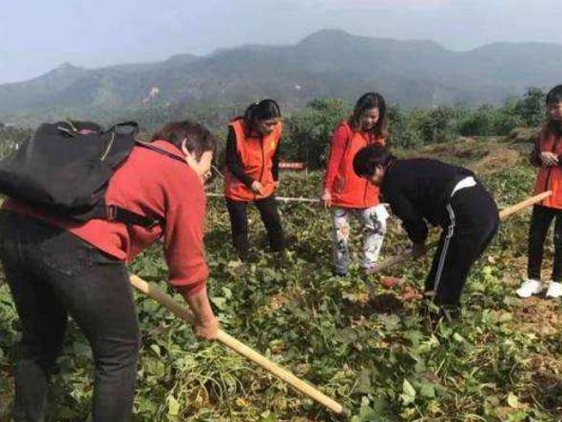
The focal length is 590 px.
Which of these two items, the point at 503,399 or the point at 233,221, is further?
the point at 233,221

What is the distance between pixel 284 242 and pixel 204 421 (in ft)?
10.5

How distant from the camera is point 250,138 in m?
5.53

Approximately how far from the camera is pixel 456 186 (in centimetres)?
399

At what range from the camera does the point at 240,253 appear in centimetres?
590

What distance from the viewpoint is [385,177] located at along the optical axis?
396 centimetres

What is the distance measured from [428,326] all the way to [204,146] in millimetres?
2358

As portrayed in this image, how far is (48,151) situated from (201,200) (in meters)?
0.58

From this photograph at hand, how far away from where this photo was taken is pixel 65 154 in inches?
83.4

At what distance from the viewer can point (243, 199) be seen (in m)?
5.68

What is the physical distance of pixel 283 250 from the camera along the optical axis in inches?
237

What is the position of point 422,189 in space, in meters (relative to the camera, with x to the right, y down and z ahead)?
(0.94, -0.15, 3.99)

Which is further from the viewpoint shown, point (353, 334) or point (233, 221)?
point (233, 221)

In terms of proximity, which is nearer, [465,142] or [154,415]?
[154,415]

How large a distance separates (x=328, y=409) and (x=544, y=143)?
3088 millimetres

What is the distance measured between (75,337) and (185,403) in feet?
3.20

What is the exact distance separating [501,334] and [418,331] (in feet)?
2.04

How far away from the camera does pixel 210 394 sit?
11.1 feet

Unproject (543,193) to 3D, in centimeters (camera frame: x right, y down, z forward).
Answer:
(211, -14, 484)

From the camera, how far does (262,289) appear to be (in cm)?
486

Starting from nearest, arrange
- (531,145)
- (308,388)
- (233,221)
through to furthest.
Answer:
1. (308,388)
2. (233,221)
3. (531,145)

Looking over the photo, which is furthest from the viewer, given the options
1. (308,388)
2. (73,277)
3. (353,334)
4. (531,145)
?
(531,145)

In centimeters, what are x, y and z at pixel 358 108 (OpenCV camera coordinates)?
(66, -86, 502)
